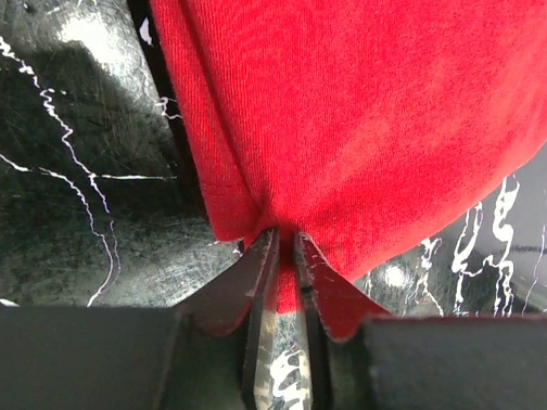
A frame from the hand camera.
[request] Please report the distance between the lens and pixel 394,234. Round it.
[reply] I'd estimate 7 inches.
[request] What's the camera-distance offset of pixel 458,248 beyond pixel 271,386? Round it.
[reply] I'd say 2 inches.
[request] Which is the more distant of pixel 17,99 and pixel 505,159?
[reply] Pixel 505,159.
